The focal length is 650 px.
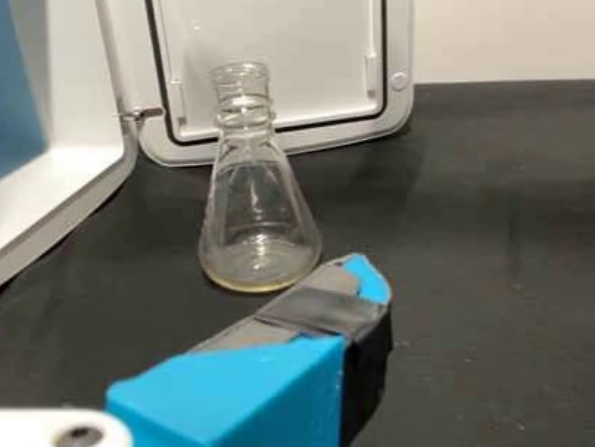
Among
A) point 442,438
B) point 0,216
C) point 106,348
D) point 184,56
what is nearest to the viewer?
point 442,438

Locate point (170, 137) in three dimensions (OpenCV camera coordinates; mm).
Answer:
(-119, -80, 609)

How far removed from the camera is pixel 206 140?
2.013 ft

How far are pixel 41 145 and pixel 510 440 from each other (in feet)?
1.575

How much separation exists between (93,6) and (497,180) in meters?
0.360

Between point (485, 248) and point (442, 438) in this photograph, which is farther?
point (485, 248)

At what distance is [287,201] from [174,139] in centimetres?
23.8

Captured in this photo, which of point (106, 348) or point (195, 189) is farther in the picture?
point (195, 189)

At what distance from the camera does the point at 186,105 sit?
23.85 inches

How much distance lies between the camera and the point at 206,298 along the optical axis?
1.346ft

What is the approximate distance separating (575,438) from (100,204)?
0.405m

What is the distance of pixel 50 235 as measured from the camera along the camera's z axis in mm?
487

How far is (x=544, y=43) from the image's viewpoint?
73.8 centimetres

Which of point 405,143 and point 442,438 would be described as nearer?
point 442,438

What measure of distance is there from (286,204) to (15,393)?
0.608 ft

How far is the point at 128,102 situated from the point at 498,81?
0.426 meters

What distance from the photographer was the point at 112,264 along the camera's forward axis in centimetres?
46.1

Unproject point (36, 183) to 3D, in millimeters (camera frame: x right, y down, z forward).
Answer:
(-218, -33, 540)

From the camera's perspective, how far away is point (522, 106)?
0.694 metres

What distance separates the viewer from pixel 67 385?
1.134ft

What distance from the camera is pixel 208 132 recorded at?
24.23 inches

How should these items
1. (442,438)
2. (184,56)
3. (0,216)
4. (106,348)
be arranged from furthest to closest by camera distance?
(184,56)
(0,216)
(106,348)
(442,438)

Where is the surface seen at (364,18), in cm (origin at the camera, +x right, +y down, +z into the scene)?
(6.1, -18.8, 60.5)
